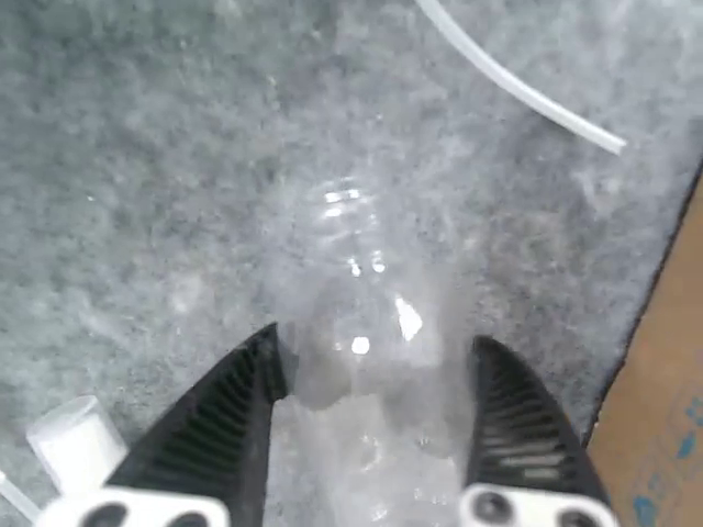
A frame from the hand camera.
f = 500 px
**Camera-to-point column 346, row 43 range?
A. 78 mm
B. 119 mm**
B.

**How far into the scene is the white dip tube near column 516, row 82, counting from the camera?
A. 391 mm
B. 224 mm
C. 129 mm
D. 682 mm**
C.

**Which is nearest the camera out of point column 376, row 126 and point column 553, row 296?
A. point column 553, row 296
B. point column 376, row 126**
B.

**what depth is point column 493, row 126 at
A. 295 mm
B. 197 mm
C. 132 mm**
C.

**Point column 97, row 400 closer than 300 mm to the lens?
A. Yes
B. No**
A.

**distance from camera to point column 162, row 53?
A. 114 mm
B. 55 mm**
A.

